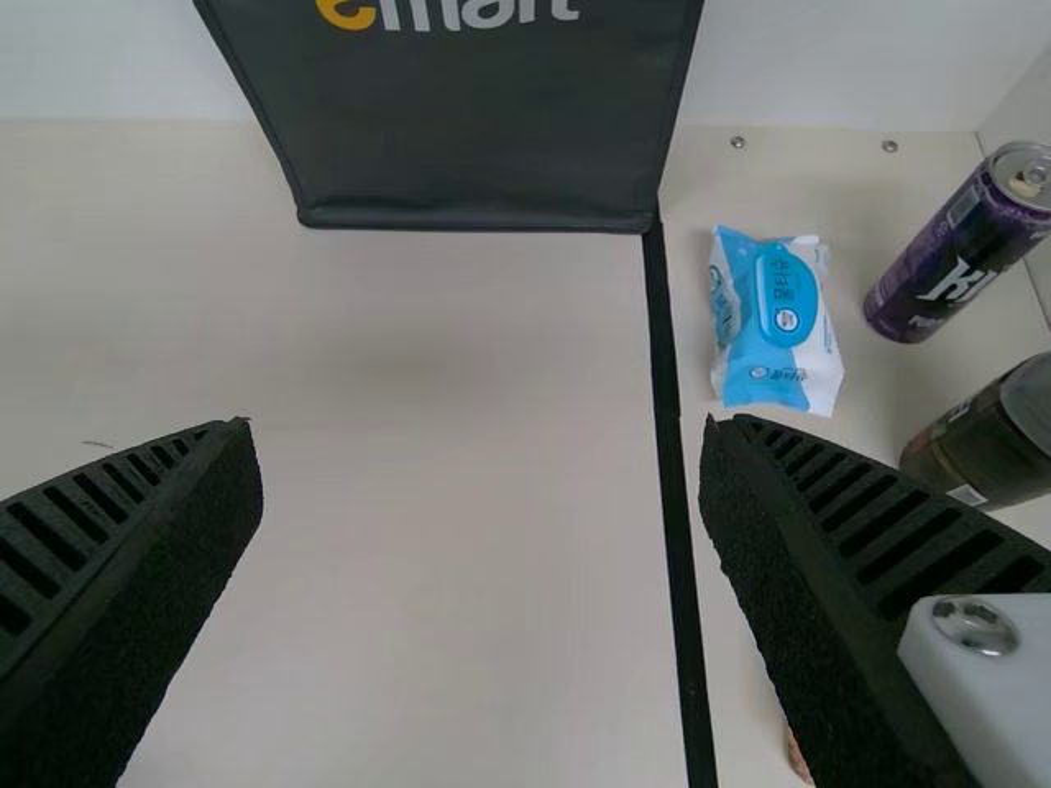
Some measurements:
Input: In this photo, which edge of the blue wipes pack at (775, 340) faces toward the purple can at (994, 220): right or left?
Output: right
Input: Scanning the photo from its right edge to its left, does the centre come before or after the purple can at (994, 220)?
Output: after
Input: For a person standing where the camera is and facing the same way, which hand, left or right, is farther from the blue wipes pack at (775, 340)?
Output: left
